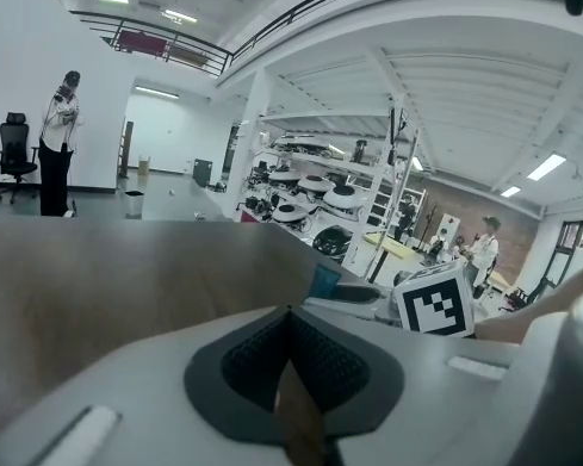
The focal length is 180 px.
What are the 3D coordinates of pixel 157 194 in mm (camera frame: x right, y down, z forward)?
(-2474, -676, 2836)

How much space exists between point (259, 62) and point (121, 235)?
3119 mm

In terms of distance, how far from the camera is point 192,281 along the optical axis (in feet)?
0.951

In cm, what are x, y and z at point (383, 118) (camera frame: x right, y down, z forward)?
(66.3, -80.8, 106.6)

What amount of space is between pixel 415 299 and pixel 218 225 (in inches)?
21.36

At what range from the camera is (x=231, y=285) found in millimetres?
319

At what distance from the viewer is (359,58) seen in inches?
62.29

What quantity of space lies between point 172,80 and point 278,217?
14.099ft

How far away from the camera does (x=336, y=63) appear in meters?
1.817

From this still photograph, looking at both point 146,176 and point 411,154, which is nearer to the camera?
point 411,154

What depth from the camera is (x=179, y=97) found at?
3.710 metres

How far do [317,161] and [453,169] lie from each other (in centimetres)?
520.6

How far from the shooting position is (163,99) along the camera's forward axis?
11.511ft

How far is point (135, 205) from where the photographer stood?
1.827 m

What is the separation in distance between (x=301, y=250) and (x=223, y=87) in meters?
4.482

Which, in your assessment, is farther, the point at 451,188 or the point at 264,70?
the point at 451,188

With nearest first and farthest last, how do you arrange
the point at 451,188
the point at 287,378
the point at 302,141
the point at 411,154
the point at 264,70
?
the point at 287,378
the point at 411,154
the point at 302,141
the point at 264,70
the point at 451,188

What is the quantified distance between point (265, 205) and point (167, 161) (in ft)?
14.016

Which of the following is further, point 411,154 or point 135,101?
point 135,101

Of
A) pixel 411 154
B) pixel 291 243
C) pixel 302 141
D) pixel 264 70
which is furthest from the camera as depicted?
pixel 264 70

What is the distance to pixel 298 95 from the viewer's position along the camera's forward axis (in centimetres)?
296.5

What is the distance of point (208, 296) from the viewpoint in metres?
0.273

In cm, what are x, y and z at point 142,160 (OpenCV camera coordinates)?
(-379.3, -179.5, 357.0)
